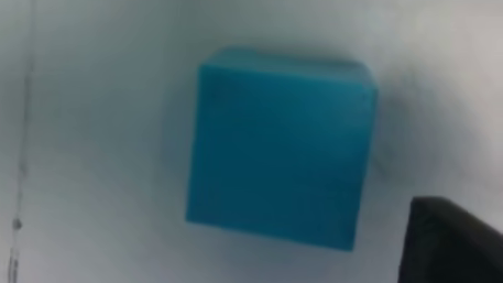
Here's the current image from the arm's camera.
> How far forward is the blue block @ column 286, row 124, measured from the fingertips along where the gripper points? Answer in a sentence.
The approach depth from the fingertips to the blue block @ column 286, row 124 is about 3.8 cm.
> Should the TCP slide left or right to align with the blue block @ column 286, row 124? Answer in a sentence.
Relative to my fingers, the blue block @ column 286, row 124 is on my right.
